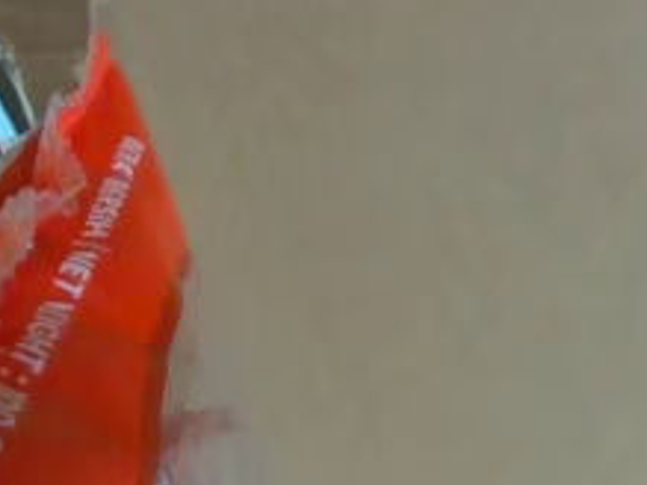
camera range to the surface at x=228, y=344 ... 0.342 m
the surface at x=332, y=134 → the surface at x=296, y=223 length ... 0.032 m
depth to the surface at x=296, y=223 ... 0.330 m
est. distance the surface at x=113, y=10 to the surface at x=228, y=344 ... 0.119 m
the surface at x=485, y=196 camera depth ... 0.316 m
depth at the surface at x=403, y=125 ... 0.318 m
distance from the surface at x=485, y=196 to the surface at x=592, y=104 ... 0.045 m
